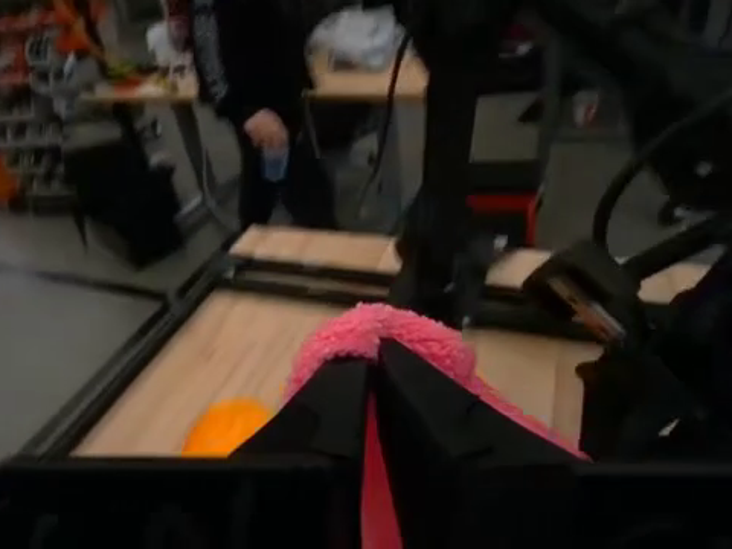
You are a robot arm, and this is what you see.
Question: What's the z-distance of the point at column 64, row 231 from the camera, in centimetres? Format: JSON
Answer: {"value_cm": 262.1}

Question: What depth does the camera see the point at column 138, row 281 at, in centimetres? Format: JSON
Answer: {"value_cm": 220.0}

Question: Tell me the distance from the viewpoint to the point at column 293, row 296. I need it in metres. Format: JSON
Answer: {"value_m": 0.755}

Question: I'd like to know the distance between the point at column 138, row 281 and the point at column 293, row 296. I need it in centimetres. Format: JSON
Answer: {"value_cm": 172.3}

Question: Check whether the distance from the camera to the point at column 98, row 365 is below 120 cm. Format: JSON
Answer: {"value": false}

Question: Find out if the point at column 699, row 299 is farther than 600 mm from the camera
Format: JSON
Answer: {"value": false}

